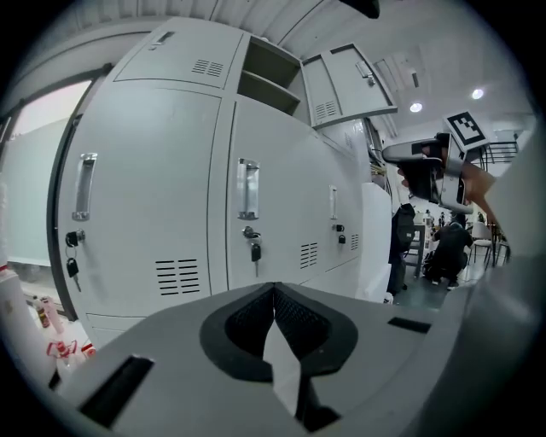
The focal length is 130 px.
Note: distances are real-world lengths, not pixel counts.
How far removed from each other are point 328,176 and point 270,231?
0.872 ft

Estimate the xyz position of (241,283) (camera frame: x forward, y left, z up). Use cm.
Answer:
(22.8, 5.9, -12.1)

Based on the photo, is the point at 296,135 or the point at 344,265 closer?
the point at 296,135

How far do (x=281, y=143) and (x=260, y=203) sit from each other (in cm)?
15.6

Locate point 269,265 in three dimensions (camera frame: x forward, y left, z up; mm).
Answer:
(261, 6, -96)

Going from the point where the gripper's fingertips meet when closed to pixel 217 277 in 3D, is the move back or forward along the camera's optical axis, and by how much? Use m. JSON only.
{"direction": "forward", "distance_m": 0.096}

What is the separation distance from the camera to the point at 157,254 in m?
0.156

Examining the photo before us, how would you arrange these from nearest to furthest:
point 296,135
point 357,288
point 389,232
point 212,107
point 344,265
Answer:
point 212,107
point 296,135
point 344,265
point 357,288
point 389,232

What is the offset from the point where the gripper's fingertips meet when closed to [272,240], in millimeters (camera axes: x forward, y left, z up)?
(155, 7, 12)

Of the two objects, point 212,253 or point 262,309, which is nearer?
point 262,309

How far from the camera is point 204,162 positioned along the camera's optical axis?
194 mm

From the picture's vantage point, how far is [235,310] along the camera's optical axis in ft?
0.212

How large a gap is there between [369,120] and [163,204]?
6.619 m

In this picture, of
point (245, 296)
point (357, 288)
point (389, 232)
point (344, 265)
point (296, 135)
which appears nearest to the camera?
point (245, 296)

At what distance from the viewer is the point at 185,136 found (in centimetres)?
17.3

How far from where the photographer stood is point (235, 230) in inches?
8.83

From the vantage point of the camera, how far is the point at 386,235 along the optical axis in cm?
65.8

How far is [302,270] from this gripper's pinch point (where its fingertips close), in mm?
229

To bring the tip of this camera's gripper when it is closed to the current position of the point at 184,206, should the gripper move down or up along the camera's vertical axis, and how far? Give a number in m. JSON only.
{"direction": "up", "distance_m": 0.076}

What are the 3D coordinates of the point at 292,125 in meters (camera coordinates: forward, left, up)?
(0.298, -0.054, 0.253)

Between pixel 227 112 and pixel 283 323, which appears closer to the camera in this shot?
pixel 283 323

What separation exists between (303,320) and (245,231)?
0.605ft

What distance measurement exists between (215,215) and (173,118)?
195 millimetres

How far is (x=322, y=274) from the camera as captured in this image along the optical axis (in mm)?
358

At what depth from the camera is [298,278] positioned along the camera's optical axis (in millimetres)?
306

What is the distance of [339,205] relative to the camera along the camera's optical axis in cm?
40.6

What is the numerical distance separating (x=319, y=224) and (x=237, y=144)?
281 millimetres
